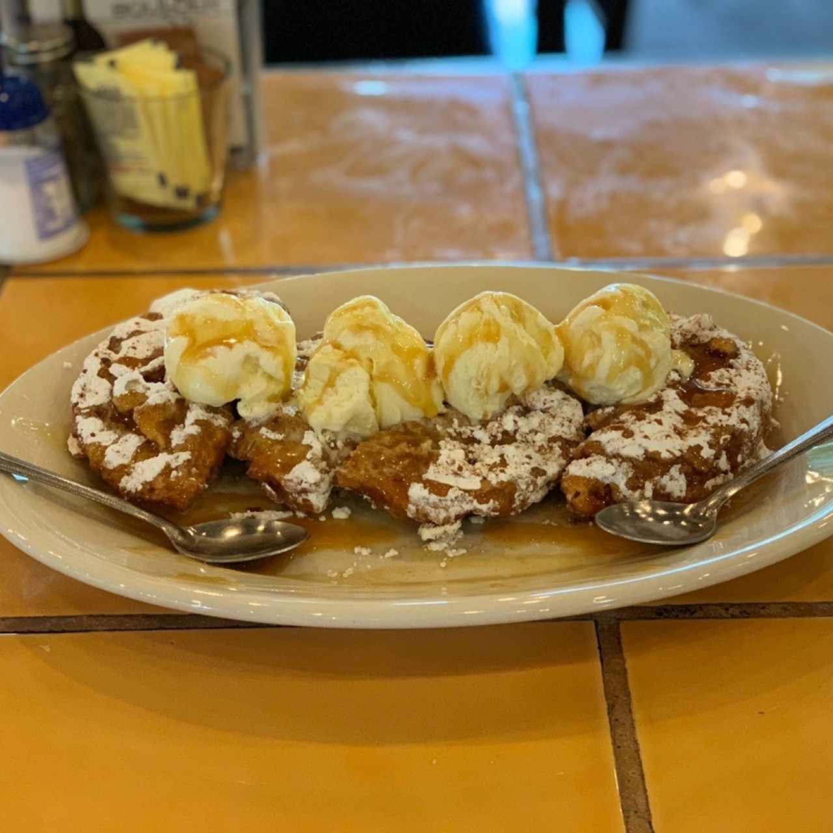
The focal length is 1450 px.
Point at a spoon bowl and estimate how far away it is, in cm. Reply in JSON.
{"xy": [237, 540], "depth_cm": 57.7}
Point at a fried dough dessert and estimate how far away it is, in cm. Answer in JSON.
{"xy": [467, 461], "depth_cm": 59.5}
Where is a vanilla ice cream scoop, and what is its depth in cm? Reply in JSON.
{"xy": [369, 371], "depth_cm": 59.7}
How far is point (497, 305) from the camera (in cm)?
59.9
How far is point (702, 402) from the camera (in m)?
0.610
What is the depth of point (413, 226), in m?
0.879
